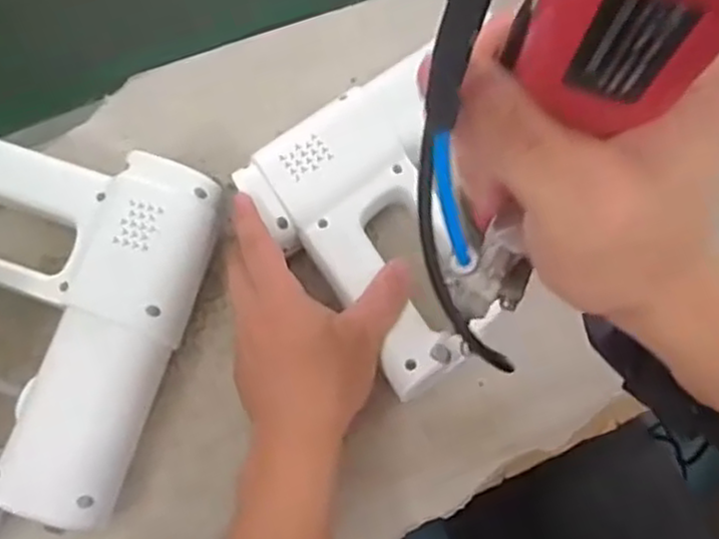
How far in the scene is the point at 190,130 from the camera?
1.682 ft

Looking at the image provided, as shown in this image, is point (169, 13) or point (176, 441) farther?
point (169, 13)

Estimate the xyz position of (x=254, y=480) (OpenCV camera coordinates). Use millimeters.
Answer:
(-52, 104, 367)

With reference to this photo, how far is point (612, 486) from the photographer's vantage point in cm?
53.1

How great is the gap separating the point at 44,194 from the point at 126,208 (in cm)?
6.4

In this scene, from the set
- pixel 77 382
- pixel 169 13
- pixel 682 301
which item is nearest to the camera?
pixel 682 301

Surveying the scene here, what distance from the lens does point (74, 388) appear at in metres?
0.407

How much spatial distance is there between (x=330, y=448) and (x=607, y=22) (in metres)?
0.281

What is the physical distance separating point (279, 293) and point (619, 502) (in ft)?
1.033

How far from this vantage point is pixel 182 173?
1.424 ft

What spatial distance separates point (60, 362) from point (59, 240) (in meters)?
0.115

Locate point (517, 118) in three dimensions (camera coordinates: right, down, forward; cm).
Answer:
(3.9, -3.7, 17.0)

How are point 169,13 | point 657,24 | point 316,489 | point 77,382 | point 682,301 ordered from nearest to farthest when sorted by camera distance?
1. point 657,24
2. point 682,301
3. point 316,489
4. point 77,382
5. point 169,13

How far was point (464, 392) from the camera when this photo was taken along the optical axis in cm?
44.6

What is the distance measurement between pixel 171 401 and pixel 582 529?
31.6 centimetres

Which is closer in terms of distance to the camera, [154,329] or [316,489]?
[316,489]

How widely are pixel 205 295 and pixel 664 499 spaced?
35.8 centimetres

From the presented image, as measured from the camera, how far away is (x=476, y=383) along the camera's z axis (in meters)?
0.447

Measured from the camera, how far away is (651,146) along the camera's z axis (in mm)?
176

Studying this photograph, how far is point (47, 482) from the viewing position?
0.396 meters

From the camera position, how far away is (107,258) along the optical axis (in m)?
0.422

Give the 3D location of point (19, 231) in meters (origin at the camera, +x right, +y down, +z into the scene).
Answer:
(-0.233, -0.027, 0.501)

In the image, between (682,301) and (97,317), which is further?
(97,317)
